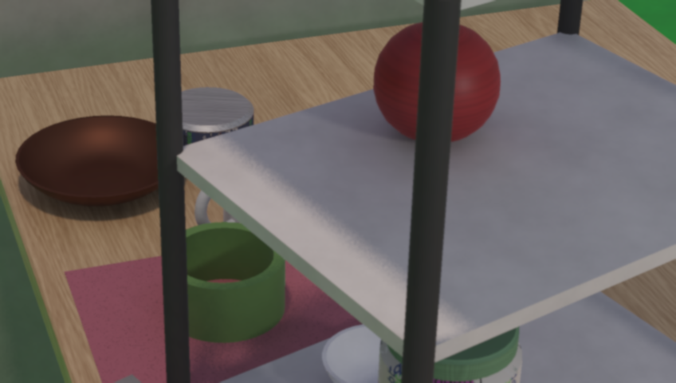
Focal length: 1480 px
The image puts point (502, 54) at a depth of 106.4 centimeters.
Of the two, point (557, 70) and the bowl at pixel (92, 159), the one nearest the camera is point (557, 70).
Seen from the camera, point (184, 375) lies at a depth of 101.2 centimeters.
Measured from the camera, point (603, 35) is 160.1 centimeters away.
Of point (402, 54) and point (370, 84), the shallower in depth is point (402, 54).
